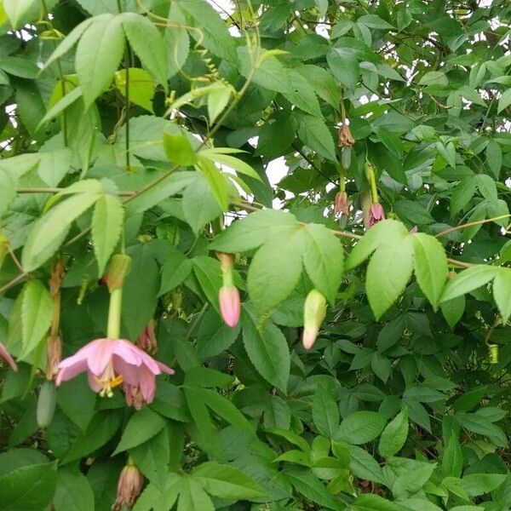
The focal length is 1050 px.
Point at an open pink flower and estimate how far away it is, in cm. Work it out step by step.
Position in the image: (114, 368)
Edge pixels: (62, 360), (173, 373)
Apparent size = sqrt((173 - 62)^2 + (373 - 360)^2) = 112 px
Real size: about 7.6 cm
Depth = focal length * real size / apparent size = 1050 * 7.6 / 112 = 71.2 cm
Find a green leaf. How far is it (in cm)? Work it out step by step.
Position in the image: (99, 55)
Edge pixels: (86, 106), (110, 14)
Apparent size = sqrt((110 - 86)^2 + (106 - 14)^2) = 95 px
Real size: about 6.2 cm
Depth = focal length * real size / apparent size = 1050 * 6.2 / 95 = 68.5 cm
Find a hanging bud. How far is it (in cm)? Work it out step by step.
Position in the image: (228, 291)
Edge pixels: (225, 253), (232, 327)
Apparent size = sqrt((232 - 225)^2 + (327 - 253)^2) = 74 px
Real size: about 5.3 cm
Depth = focal length * real size / apparent size = 1050 * 5.3 / 74 = 75.2 cm
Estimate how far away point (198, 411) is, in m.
0.864
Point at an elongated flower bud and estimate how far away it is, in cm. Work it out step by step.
Position in the image: (312, 317)
Edge pixels: (307, 348), (317, 289)
Apparent size = sqrt((317 - 307)^2 + (348 - 289)^2) = 60 px
Real size: about 4.3 cm
Depth = focal length * real size / apparent size = 1050 * 4.3 / 60 = 75.2 cm
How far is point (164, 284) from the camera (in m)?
0.776
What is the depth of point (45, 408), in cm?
75.5
